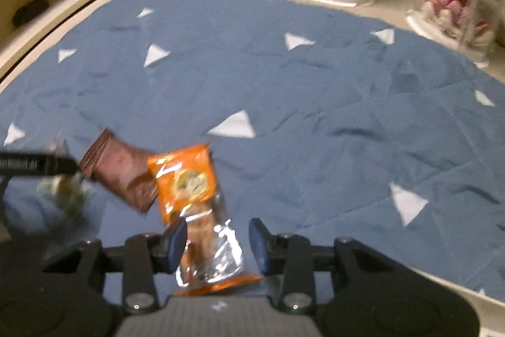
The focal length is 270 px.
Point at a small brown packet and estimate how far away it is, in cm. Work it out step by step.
Location: (113, 162)
Opposite edges: (110, 191), (138, 148)
Apparent span = √((138 − 110)² + (191 − 148)²) = 51 px
Real span ≈ 4.8 cm
Distance = focal length × real span / apparent span = 270 × 4.8 / 51 = 25.4 cm
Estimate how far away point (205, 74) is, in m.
0.297
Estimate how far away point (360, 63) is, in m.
0.268
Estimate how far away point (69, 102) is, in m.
0.300
